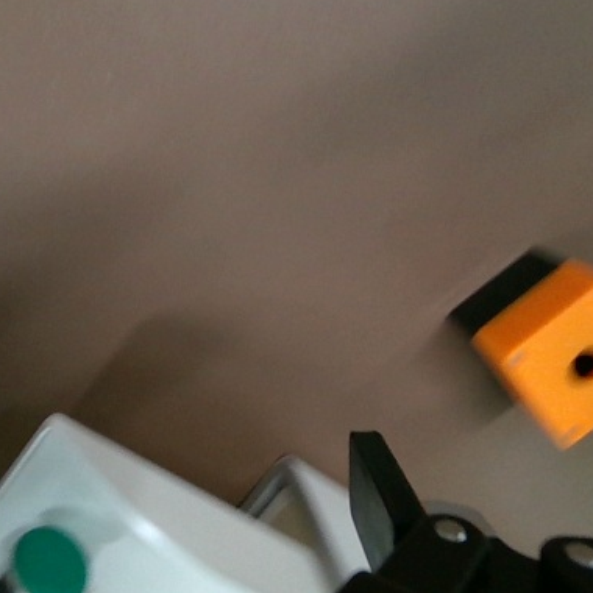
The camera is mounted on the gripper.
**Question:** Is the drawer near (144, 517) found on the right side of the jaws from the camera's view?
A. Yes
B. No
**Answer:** B

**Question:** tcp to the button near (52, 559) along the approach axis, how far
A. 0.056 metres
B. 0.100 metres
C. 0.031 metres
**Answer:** B

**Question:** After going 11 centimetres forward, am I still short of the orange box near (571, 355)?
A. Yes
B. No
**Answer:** A

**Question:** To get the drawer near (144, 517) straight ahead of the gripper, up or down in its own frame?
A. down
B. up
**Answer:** A

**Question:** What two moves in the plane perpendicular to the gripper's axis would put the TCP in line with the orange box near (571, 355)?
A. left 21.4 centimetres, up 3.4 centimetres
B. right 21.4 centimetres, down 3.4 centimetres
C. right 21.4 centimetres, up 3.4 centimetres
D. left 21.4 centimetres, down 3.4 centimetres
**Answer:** B

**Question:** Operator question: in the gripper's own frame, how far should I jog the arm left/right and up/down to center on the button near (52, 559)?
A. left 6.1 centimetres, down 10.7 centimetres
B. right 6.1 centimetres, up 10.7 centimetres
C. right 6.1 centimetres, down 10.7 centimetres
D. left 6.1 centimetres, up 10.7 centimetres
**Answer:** A

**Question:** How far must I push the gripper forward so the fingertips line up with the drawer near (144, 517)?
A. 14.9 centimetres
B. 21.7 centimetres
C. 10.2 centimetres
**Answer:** C

